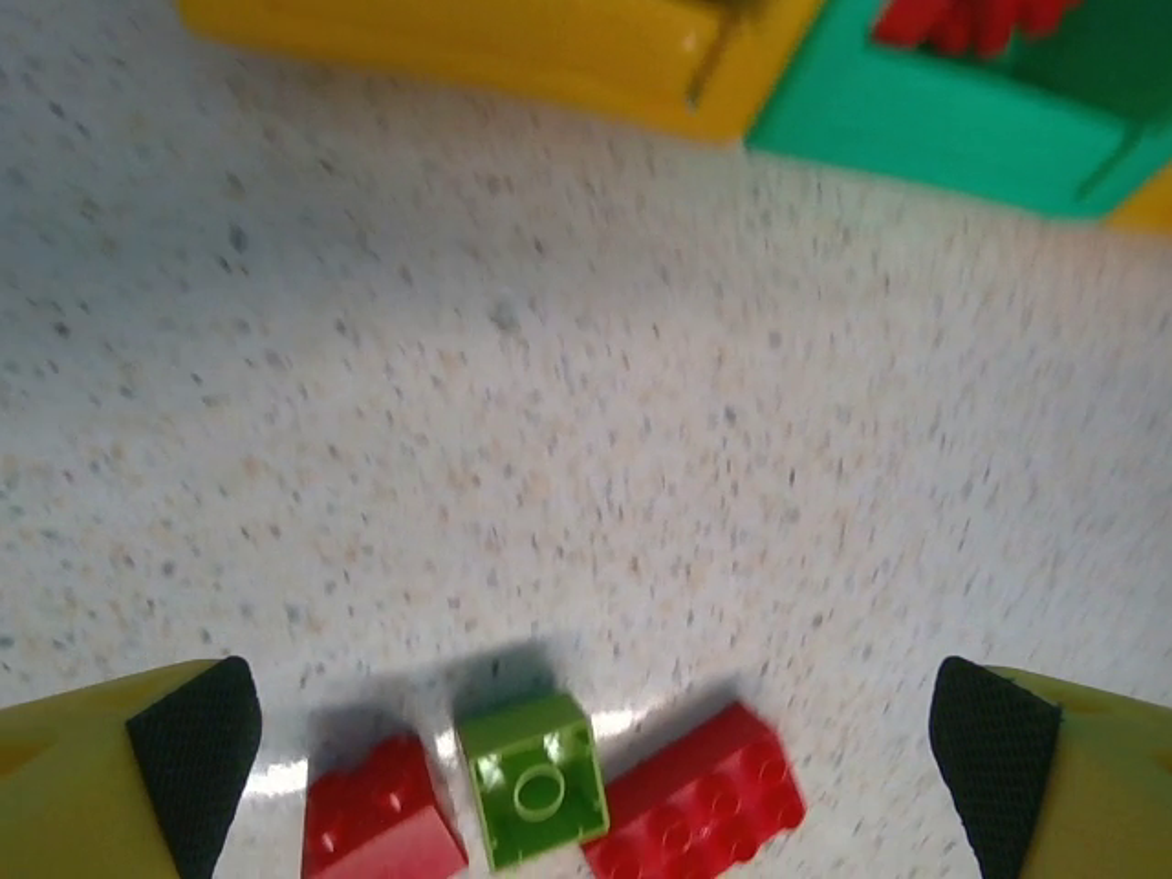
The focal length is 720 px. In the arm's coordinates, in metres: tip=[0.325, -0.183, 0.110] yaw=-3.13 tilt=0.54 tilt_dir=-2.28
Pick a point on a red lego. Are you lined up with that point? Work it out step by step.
Red lego: pixel (376, 824)
Going straight down, the gripper lands at: (457, 543)
Offset right in the picture ≈ -0.024 m
Offset up in the picture ≈ -0.057 m
Picture right, in the arm's axes = (cos(yaw), sin(yaw)) = (cos(-3.13), sin(-3.13)) = (-1.000, -0.012)
Picture up, in the arm's axes = (-sin(yaw), cos(yaw)) = (0.012, -1.000)
Move = offset right * picture right + offset up * picture up = -0.024 * (-1.000, -0.012) + (-0.057) * (0.012, -1.000) = (0.023, 0.057) m
Goal = tip + move = (0.325, -0.183) + (0.023, 0.057) = (0.348, -0.126) m
Distance to move = sqrt(0.023^2 + 0.057^2) = 0.061 m
Lined up (within 0.02 m)? 0.061 >= 0.02, so no
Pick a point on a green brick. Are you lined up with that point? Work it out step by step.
Green brick: pixel (531, 759)
Going straight down, the gripper lands at: (457, 543)
Offset right in the picture ≈ 0.013 m
Offset up in the picture ≈ -0.050 m
Picture right, in the arm's axes = (cos(yaw), sin(yaw)) = (cos(-3.13), sin(-3.13)) = (-1.000, -0.012)
Picture up, in the arm's axes = (-sin(yaw), cos(yaw)) = (0.012, -1.000)
Move = offset right * picture right + offset up * picture up = 0.013 * (-1.000, -0.012) + (-0.050) * (0.012, -1.000) = (-0.014, 0.050) m
Goal = tip + move = (0.325, -0.183) + (-0.014, 0.050) = (0.311, -0.133) m
Distance to move = sqrt((-0.014)^2 + 0.050^2) = 0.052 m
Lined up (within 0.02 m)? 0.052 >= 0.02, so no
